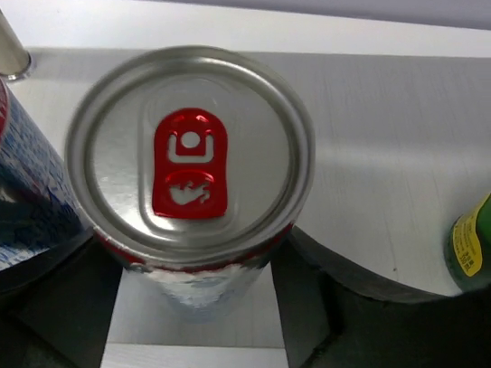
Robot, how far are your fingertips from the green bottle at (x=468, y=244)? -> The gap is 0.14 m.
